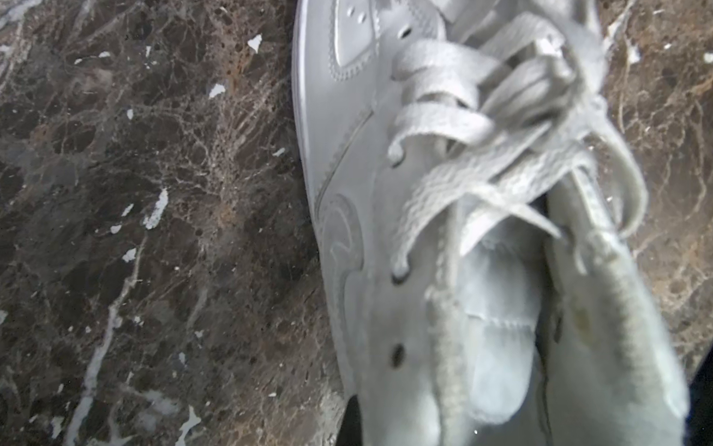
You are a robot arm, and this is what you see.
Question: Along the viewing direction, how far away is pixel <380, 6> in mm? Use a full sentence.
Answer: The depth of pixel <380, 6> is 106 millimeters.

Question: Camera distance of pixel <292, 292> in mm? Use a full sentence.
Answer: Looking through the camera, pixel <292, 292> is about 172 millimeters away.

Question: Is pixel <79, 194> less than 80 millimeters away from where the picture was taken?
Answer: No

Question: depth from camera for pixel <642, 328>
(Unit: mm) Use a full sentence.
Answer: Measured from the camera, pixel <642, 328> is 61 millimeters away.

